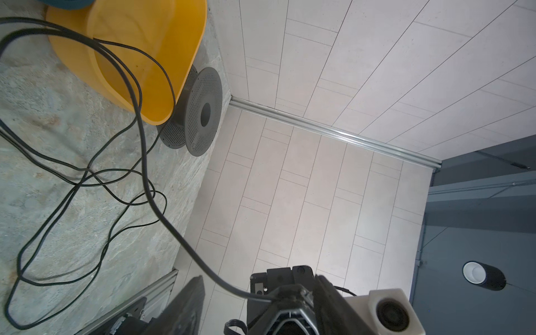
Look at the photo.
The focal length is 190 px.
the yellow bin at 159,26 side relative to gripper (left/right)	Left
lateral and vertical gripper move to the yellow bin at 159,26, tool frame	Left: 16.9 cm / up: 16.5 cm
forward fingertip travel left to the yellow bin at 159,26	34.7 cm
